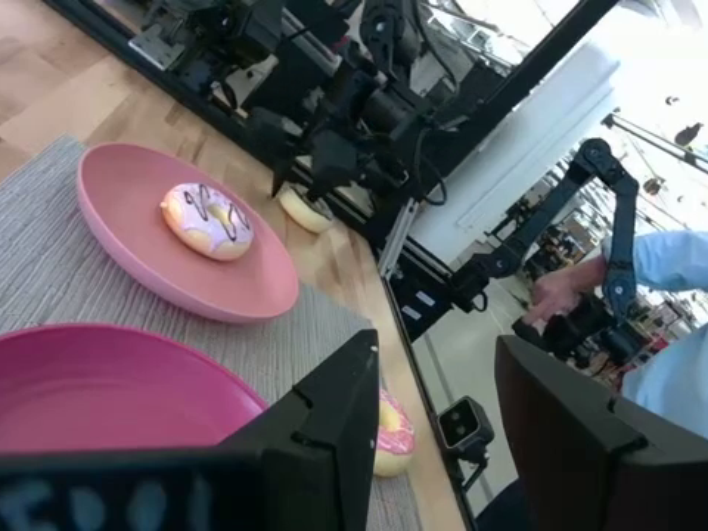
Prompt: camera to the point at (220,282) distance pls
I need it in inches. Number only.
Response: 15.1

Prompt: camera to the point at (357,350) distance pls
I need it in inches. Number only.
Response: 3.7

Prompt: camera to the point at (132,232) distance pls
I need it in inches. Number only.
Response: 14.0

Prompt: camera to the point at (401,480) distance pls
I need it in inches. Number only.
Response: 14.3

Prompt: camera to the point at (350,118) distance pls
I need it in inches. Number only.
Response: 23.4

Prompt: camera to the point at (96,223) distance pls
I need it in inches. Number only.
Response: 12.1

